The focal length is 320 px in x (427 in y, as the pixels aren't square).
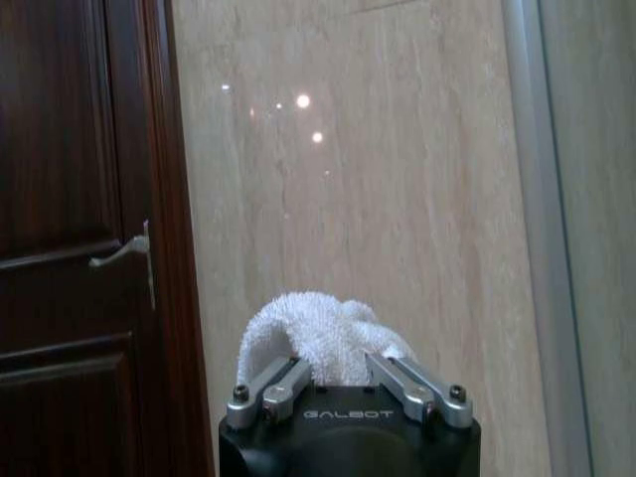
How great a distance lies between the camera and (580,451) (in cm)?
41.8

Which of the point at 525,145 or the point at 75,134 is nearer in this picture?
the point at 525,145

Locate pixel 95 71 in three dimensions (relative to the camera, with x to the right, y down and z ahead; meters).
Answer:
(-0.451, -0.255, 0.635)

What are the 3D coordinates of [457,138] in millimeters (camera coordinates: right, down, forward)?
(199, -116, 477)

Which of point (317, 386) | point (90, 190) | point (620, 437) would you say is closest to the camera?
point (317, 386)

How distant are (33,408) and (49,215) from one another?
289 millimetres

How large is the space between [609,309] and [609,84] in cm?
22.4

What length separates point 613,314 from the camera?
41.6 cm

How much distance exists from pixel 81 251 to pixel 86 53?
0.296m

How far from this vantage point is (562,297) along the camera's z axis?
16.73 inches

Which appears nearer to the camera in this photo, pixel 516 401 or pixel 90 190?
pixel 516 401

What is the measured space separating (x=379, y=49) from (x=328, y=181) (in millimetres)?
169

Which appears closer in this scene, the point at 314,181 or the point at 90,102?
the point at 314,181

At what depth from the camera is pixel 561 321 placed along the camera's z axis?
42.5cm

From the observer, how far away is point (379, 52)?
0.491 m

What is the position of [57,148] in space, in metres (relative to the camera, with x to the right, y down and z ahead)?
(-0.532, -0.141, 0.640)

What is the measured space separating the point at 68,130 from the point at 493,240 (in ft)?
2.604

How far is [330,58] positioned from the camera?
0.498 m

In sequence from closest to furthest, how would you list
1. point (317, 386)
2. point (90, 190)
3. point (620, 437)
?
point (317, 386)
point (620, 437)
point (90, 190)

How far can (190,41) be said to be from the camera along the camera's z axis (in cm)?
52.0

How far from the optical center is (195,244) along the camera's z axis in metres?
0.511

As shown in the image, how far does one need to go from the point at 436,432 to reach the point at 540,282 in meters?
0.413

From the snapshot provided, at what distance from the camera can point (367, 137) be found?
0.490m
